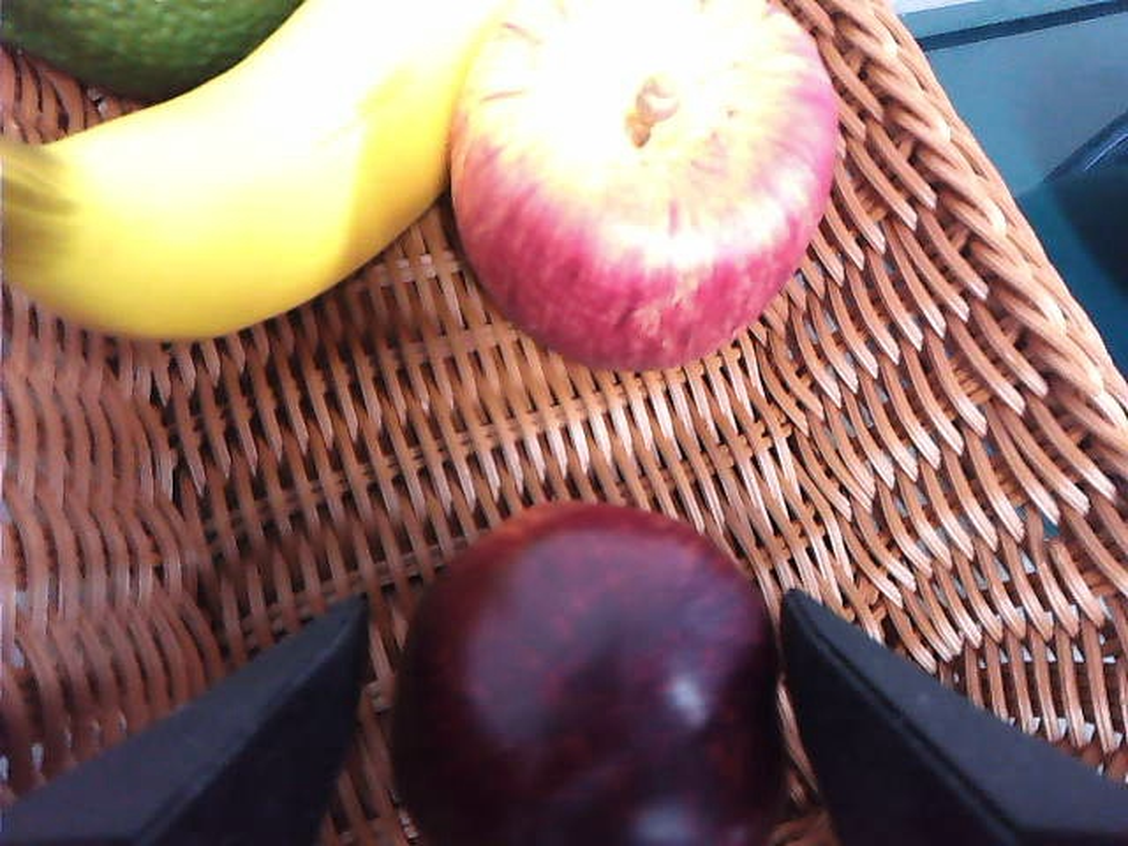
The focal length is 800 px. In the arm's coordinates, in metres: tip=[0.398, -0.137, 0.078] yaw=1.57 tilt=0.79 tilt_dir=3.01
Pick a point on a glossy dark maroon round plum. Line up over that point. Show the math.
Glossy dark maroon round plum: pixel (591, 677)
Where the gripper would land: (583, 616)
Gap right in the image ≈ -0.002 m
Gap up in the image ≈ -0.011 m
Image right, in the arm's axes = (cos(yaw), sin(yaw)) = (cos(1.57), sin(1.57)) = (0.001, 1.000)
Image up, in the arm's axes = (-sin(yaw), cos(yaw)) = (-1.000, 0.001)
Move = gap right × image right + gap up × image up = -0.002 × (0.001, 1.000) + (-0.011) × (-1.000, 0.001) = (0.011, -0.002) m
New position = tip + move = (0.398, -0.137) + (0.011, -0.002) = (0.409, -0.139) m
Length of the move = √(0.011² + (-0.002)²) = 0.011 m
Lined up already (within 0.02 m)? 0.011 < 0.02, so yes
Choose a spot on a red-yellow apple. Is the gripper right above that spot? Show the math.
Red-yellow apple: pixel (644, 168)
Where the gripper would land: (583, 616)
Gap right in the image ≈ 0.007 m
Gap up in the image ≈ 0.065 m
Image right, in the arm's axes = (cos(yaw), sin(yaw)) = (cos(1.57), sin(1.57)) = (0.001, 1.000)
Image up, in the arm's axes = (-sin(yaw), cos(yaw)) = (-1.000, 0.001)
Move = gap right × image right + gap up × image up = 0.007 × (0.001, 1.000) + 0.065 × (-1.000, 0.001) = (-0.065, 0.007) m
New position = tip + move = (0.398, -0.137) + (-0.065, 0.007) = (0.333, -0.130) m
Length of the move = √((-0.065)² + 0.007²) = 0.065 m
Lined up (within 0.02 m)? 0.065 ≥ 0.02, so no
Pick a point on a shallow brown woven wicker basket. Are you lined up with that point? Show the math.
Shallow brown woven wicker basket: pixel (582, 459)
Where the gripper would land: (583, 616)
Gap right in the image ≈ 0.005 m
Gap up in the image ≈ 0.042 m
Image right, in the arm's axes = (cos(yaw), sin(yaw)) = (cos(1.57), sin(1.57)) = (0.001, 1.000)
Image up, in the arm's axes = (-sin(yaw), cos(yaw)) = (-1.000, 0.001)
Move = gap right × image right + gap up × image up = 0.005 × (0.001, 1.000) + 0.042 × (-1.000, 0.001) = (-0.042, 0.005) m
New position = tip + move = (0.398, -0.137) + (-0.042, 0.005) = (0.356, -0.132) m
Length of the move = √((-0.042)² + 0.005²) = 0.042 m
Lined up (within 0.02 m)? 0.042 ≥ 0.02, so no
